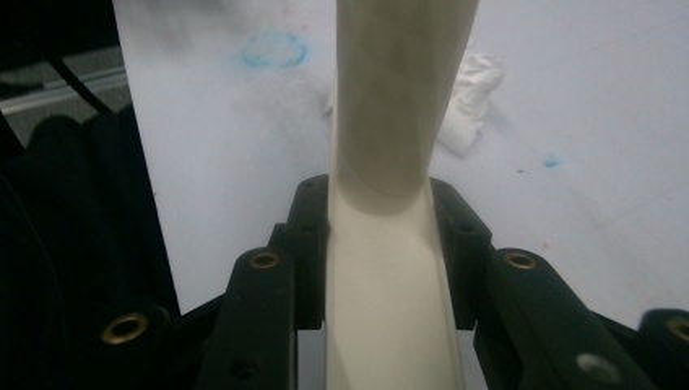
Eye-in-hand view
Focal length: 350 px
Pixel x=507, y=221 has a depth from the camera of 197 mm.
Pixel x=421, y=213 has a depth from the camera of 93 mm.
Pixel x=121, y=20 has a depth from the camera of 284 mm.
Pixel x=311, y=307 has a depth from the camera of 79 mm.
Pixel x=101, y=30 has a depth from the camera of 1243 mm.
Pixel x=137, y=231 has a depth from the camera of 250 mm.
